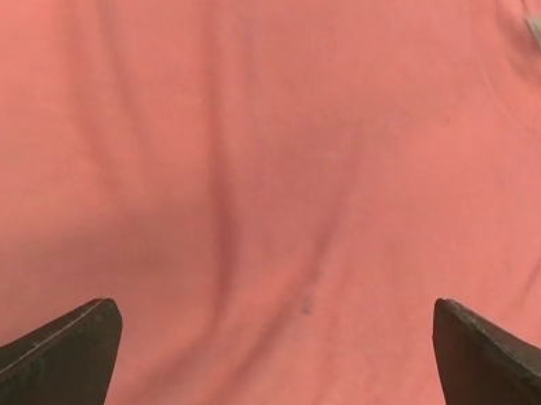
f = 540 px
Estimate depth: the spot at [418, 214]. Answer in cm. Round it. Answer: 29 centimetres
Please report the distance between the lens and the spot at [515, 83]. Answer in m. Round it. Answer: 0.32 metres
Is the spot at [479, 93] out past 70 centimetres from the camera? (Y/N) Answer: N
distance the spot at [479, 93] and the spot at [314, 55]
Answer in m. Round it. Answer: 0.11 metres
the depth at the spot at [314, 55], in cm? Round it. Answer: 27 centimetres
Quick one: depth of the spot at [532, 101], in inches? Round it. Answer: 13 inches
